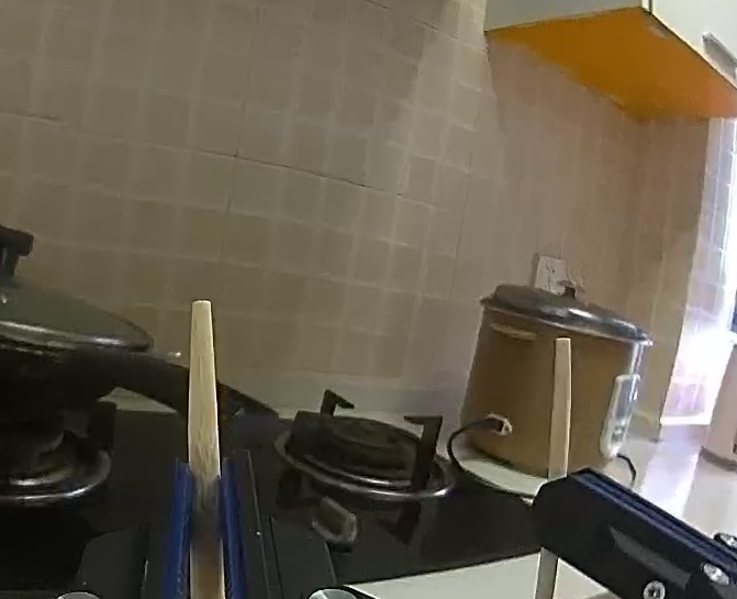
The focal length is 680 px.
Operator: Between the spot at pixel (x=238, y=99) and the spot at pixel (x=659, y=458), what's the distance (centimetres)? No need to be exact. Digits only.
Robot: 96
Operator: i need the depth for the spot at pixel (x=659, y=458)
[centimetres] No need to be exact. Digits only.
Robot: 116
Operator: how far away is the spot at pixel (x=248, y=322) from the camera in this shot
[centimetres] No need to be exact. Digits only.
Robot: 98
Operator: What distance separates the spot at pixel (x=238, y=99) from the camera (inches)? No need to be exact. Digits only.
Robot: 36
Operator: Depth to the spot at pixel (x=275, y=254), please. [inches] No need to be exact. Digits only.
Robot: 39
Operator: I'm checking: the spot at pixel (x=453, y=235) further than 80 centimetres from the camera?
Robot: Yes.
